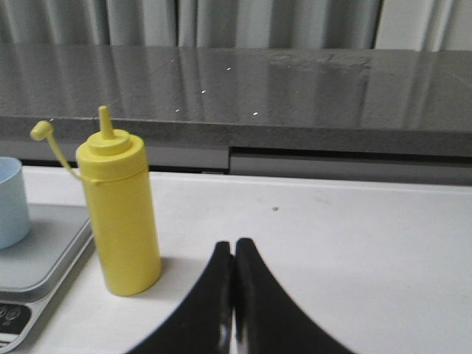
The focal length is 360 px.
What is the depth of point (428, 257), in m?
0.436
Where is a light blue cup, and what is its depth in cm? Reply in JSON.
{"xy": [15, 225], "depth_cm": 40.5}
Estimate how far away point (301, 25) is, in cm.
111.3
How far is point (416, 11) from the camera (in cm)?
100.1
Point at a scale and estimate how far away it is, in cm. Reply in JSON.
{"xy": [35, 265], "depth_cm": 38.7}
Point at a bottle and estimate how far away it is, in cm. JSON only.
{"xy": [112, 160], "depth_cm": 31.9}
